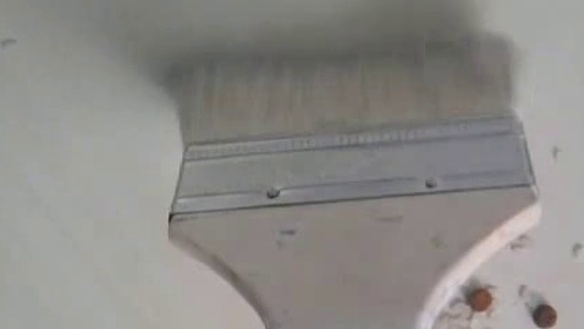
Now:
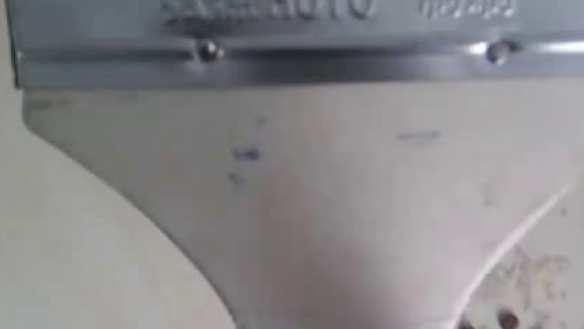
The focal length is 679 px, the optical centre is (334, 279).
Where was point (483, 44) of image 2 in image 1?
moved
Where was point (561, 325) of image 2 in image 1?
out of view
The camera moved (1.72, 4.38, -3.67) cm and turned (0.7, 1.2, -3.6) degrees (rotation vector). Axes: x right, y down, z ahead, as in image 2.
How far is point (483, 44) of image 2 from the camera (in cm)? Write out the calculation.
Match in image 1: it moved, so can't triangulate
Depth ≈ 10.0 cm
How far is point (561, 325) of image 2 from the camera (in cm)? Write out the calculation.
Match in image 1: out of view, so can't triangulate
Depth ≈ 27.5 cm
